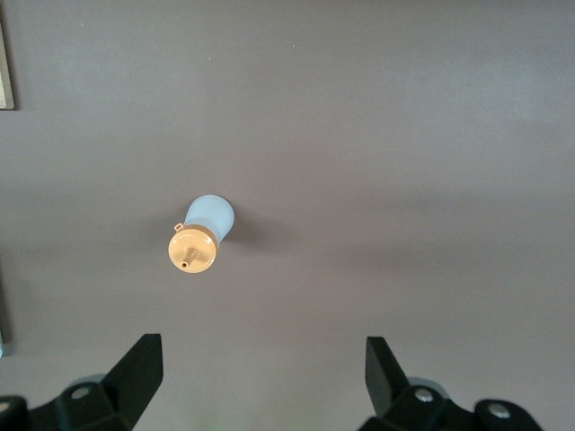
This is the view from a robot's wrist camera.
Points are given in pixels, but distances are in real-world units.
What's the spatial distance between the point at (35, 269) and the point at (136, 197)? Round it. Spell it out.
twenty-one centimetres

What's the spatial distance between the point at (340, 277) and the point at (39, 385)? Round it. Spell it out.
fifty-six centimetres

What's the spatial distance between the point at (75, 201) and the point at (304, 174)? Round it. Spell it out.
thirty-five centimetres

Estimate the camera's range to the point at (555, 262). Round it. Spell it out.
fifty-eight centimetres

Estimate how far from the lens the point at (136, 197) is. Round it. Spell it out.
fifty-three centimetres

